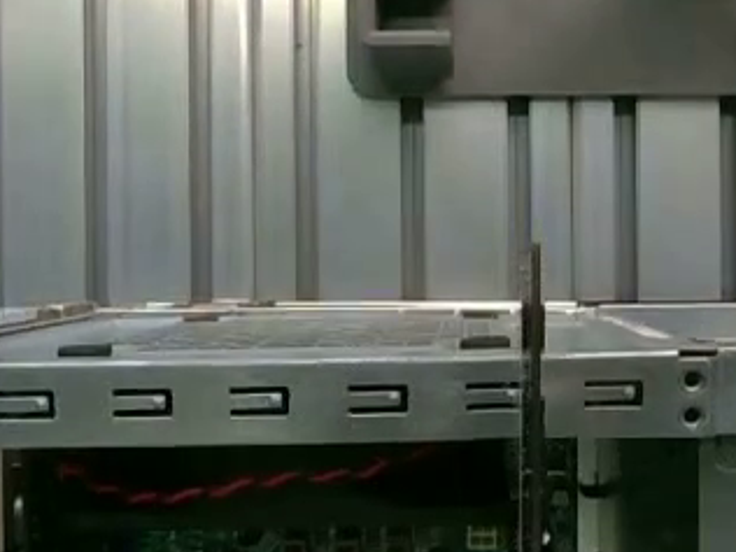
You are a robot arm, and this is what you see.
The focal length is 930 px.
Distance between the spot at (697, 327) and the spot at (478, 529) please
I need it in mm. Leave out the unit.
106

How far does the spot at (453, 392) sit from the spot at (269, 24) in mm? Leave out the unit.
214

Along the viewing direction, how far away is the spot at (453, 392) in mm? Leave out the unit.
173

Measure how far the spot at (1, 513) and the spot at (231, 196) are from each other. I need it in mm. Leave out the unit.
135

What's the depth to the spot at (269, 24) in mm? Leave out the unit.
346

What's the depth of the spot at (231, 196) in this frame in mm? Leave out the unit.
348

Would you say the spot at (697, 327) lies more than 800 mm from where the camera is? (yes/no)
No.

How far does the spot at (1, 513) lie from the point of view of this shot in mm? Leave out the unit.
332

